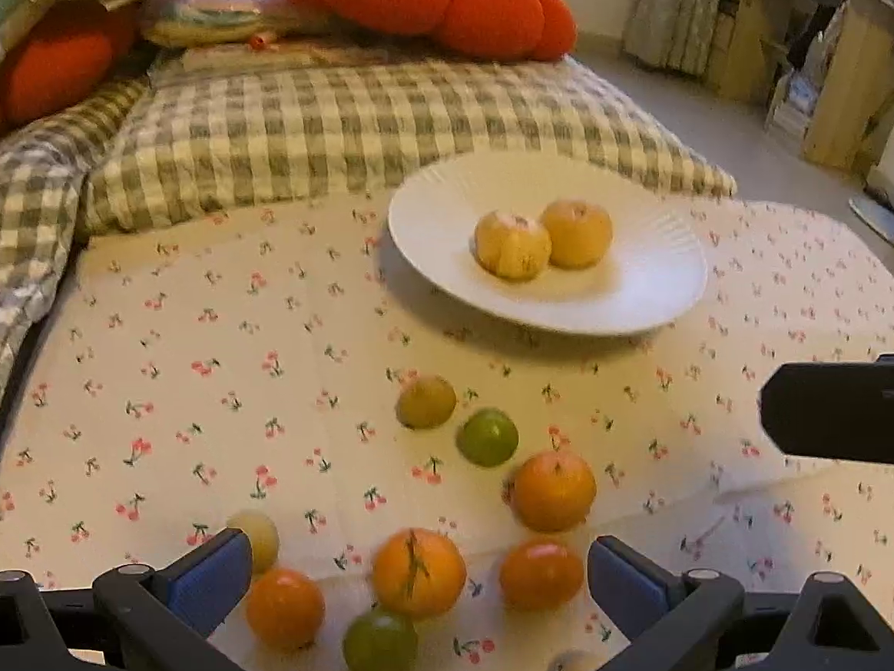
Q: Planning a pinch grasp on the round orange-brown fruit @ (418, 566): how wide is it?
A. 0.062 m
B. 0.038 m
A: B
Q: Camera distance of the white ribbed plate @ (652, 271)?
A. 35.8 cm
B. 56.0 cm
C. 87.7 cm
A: A
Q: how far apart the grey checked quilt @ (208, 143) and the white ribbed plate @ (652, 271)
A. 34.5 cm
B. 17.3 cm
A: A
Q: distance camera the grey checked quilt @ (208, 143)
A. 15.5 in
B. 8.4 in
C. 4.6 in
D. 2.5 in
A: A
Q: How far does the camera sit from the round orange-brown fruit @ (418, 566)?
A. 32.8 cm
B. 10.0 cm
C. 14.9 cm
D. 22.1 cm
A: D
